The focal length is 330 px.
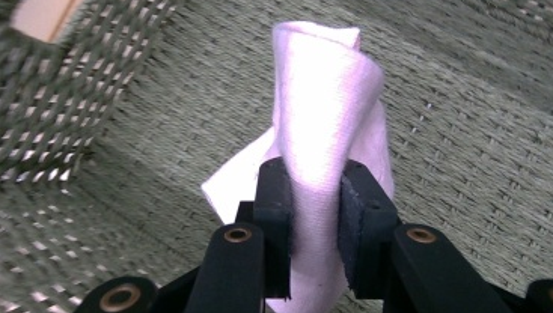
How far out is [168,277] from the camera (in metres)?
0.201

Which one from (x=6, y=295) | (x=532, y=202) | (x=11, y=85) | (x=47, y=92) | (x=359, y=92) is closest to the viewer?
(x=359, y=92)

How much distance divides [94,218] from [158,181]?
0.047 metres

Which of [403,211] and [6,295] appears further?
[403,211]

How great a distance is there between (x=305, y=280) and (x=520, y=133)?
0.632 ft

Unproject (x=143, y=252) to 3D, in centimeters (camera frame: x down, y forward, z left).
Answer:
(6.3, 21.4, 8.7)

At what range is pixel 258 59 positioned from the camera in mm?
232

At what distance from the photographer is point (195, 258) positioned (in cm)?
22.6

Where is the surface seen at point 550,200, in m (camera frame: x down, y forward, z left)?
(0.029, 0.206, -0.177)

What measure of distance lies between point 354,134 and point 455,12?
0.579ft

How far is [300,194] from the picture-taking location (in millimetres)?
97

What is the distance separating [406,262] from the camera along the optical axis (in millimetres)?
64

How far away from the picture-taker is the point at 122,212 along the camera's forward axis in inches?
9.17

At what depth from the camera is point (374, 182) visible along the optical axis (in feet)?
0.295

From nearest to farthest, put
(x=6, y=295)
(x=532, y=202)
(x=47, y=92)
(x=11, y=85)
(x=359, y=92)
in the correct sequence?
(x=359, y=92) < (x=6, y=295) < (x=11, y=85) < (x=47, y=92) < (x=532, y=202)

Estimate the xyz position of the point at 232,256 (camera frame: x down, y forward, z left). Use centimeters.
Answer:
(2.0, 6.5, 0.9)

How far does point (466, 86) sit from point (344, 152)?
16.6cm

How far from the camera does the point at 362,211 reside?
0.077 m

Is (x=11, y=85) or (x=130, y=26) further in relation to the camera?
(x=130, y=26)

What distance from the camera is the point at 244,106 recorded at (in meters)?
0.231

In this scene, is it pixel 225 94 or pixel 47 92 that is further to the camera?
pixel 225 94

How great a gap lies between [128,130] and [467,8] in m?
0.250

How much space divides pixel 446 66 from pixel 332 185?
0.566ft
